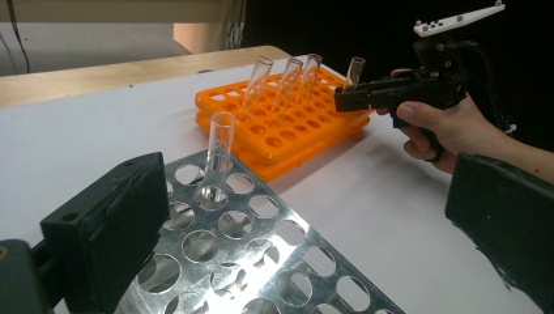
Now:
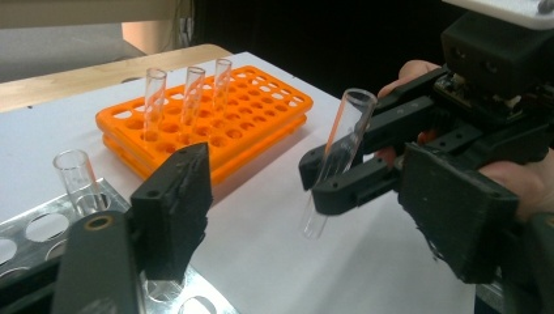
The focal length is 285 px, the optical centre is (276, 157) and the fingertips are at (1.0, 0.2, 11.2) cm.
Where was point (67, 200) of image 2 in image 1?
[201, 156]
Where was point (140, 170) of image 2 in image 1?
[234, 146]
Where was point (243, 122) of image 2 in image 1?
[320, 114]
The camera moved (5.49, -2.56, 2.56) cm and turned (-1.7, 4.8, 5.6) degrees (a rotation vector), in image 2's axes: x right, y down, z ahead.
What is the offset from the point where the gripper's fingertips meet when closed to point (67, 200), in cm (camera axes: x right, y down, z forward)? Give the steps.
In image 1: (201, 156)
Lens distortion: small
Corrected for the turn = (201, 156) rotated by (1.7, -4.8, -5.6) degrees = (175, 156)
Disparity in x = 175 − 67 = 108 px
Pixels from centre = 175 − 276 = -101 px
Depth = (focal length × move right − pixels from centre × move ahead) ÷ disparity = (285 × 5.49 − (-101) × 2.56) ÷ 108 = (1564.65 − (-258.56)) ÷ 108 = 1823.21 ÷ 108 = 16.9 cm
Right of the camera ≈ -12.6 cm
Down from the camera ≈ 2.6 cm
From the fingertips = (right, down, depth) − fingertips = (-12.6, 2.6, 16.9) − (1.0, 0.2, 11.2) = (-13.6, 2.4, 5.7) cm
Would the fingertips close on that exact spot? no
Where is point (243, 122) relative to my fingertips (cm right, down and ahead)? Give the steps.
In image 1: (320, 114)
Lens distortion: small
Corrected for the turn = (320, 114) rotated by (1.7, -4.8, -5.6) degrees = (291, 103)
Disparity in x = 291 − 243 = 48 px
Pixels from centre = 291 − 276 = 15 px
Depth = (focal length × move right − pixels from centre × move ahead) ÷ disparity = (285 × 5.49 − 15 × 2.56) ÷ 48 = (1564.65 − 38.4) ÷ 48 = 1526.25 ÷ 48 = 31.8 cm
Right of the camera = (x − centre x) × depth ÷ focal length = (243 − 276) × 31.8 ÷ 285 = -3.7 cm
Down from the camera = (y − centre y) × depth ÷ focal length = (122 − 157) × 31.8 ÷ 285 = -3.9 cm
From the fingertips = (right, down, depth) − fingertips = (-3.7, -3.9, 31.8) − (1.0, 0.2, 11.2) = (-4.7, -4.1, 20.6) cm
Would the fingertips close on that exact spot? no
